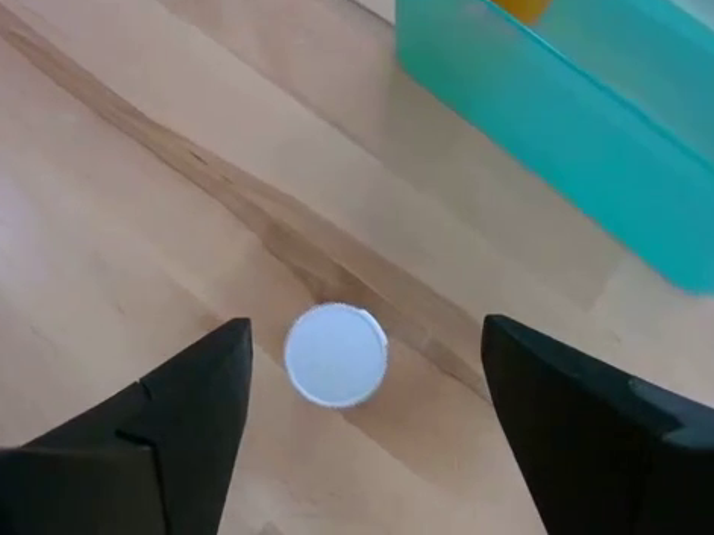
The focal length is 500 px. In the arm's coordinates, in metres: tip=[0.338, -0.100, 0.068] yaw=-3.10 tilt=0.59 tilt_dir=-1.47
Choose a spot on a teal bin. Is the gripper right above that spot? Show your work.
Teal bin: at (608, 156)
Going straight down, the gripper lands at: (376, 345)
Error right in the image ≈ 0.076 m
Error up in the image ≈ 0.061 m
Image right, in the arm's axes = (cos(yaw), sin(yaw)) = (cos(-3.10), sin(-3.10)) = (-0.999, -0.042)
Image up, in the arm's axes = (-sin(yaw), cos(yaw)) = (0.042, -0.999)
Move = error right · image right + error up · image up = 0.076 · (-0.999, -0.042) + 0.061 · (0.042, -0.999) = (-0.073, -0.064) m
Goal = tip + move = (0.338, -0.100) + (-0.073, -0.064) = (0.265, -0.164) m
Distance to move = √((-0.073)² + (-0.064)²) = 0.097 m
Lined up (within 0.02 m)? 0.097 ≥ 0.02, so no
